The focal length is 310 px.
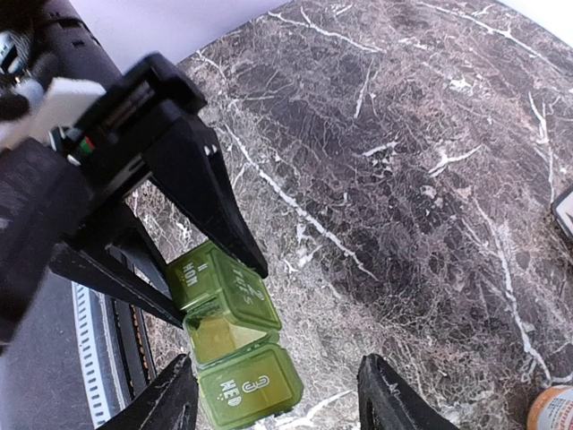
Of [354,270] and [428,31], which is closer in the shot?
[354,270]

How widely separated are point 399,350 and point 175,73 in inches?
9.51

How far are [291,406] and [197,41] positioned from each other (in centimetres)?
64.4

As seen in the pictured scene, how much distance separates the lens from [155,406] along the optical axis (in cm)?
6.2

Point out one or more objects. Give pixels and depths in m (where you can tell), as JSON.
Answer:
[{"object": "end compartment marked MON", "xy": [191, 273], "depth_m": 0.143}, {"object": "amber bottle", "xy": [556, 408]}]

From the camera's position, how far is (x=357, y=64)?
370 millimetres

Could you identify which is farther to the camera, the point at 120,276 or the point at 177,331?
the point at 177,331

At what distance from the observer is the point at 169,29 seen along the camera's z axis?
20.08 inches

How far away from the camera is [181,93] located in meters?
0.11

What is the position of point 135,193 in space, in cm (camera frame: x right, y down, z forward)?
(-20.3, -3.2, 40.6)

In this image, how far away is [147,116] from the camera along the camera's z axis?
0.09m

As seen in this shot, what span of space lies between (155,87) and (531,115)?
1.229 feet

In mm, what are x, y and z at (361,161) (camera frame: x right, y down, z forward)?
(86, -56, 305)

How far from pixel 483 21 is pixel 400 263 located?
41.1cm

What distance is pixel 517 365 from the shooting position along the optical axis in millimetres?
176

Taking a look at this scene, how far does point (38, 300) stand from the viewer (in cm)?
39.4

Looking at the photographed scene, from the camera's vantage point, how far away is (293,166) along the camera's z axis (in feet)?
1.09

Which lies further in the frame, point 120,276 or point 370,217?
point 370,217
